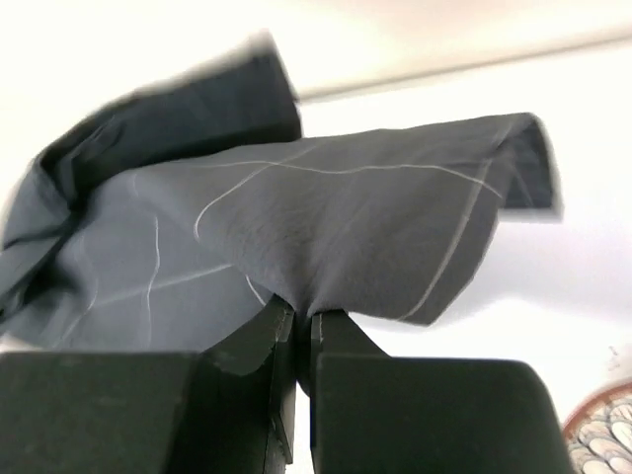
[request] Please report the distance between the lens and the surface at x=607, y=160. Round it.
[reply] 36 centimetres
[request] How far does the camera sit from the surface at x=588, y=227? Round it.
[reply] 36 centimetres
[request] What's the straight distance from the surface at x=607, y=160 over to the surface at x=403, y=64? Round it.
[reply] 23 centimetres
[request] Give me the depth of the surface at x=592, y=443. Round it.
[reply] 32 centimetres
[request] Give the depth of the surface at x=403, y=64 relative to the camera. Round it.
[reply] 45 centimetres
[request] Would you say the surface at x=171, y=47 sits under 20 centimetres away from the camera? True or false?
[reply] False
